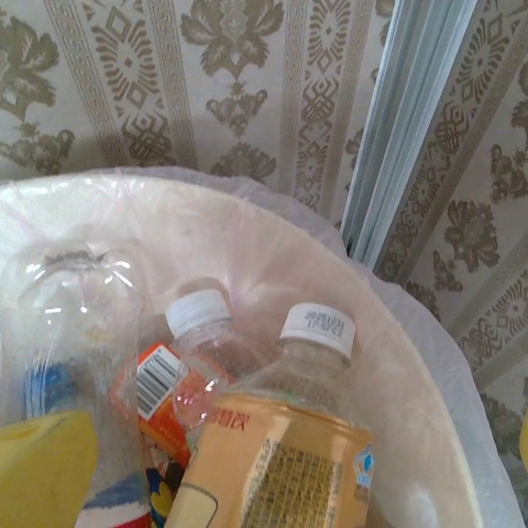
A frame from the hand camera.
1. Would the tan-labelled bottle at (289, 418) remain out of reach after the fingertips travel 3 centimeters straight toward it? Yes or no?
yes
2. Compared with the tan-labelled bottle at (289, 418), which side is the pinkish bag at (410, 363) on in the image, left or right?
right
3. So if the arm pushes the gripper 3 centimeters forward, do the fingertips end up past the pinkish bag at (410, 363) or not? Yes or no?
no
